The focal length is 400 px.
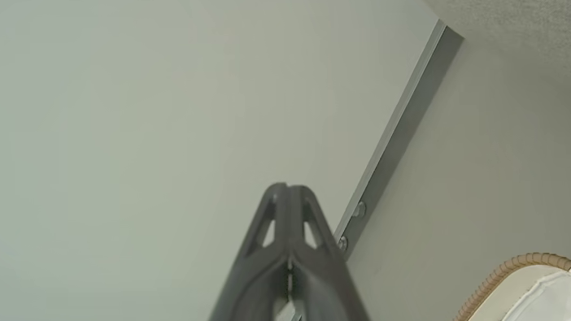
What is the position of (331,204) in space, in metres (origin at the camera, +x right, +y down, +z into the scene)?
(0.098, 0.094, 0.844)

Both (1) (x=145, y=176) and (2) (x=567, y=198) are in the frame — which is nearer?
(2) (x=567, y=198)

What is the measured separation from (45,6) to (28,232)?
16.42 inches

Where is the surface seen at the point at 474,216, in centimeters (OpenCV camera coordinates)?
(31.5, 9.3, 65.8)

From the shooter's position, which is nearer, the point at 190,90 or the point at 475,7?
the point at 475,7

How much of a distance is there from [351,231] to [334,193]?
16.6cm

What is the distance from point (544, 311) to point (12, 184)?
814mm

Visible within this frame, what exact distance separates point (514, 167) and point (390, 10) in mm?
323

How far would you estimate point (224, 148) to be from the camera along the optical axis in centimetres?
74.3

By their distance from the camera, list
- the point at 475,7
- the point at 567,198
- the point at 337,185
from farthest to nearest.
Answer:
the point at 337,185
the point at 567,198
the point at 475,7

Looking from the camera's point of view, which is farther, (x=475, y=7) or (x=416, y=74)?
(x=416, y=74)

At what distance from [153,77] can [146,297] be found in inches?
19.89

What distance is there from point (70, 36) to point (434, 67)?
0.621 meters

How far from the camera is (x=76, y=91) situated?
646 millimetres

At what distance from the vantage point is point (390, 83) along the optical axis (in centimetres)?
74.4

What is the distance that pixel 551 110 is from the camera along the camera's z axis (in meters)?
0.577

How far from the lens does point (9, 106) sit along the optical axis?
24.79 inches

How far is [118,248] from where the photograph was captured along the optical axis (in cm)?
79.7

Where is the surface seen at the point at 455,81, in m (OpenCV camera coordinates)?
(0.326, -0.151, 0.781)

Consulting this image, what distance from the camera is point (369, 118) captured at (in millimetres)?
769

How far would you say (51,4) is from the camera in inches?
23.08

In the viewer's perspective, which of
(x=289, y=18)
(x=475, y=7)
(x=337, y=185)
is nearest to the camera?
(x=475, y=7)

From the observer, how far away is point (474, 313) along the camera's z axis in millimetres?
404
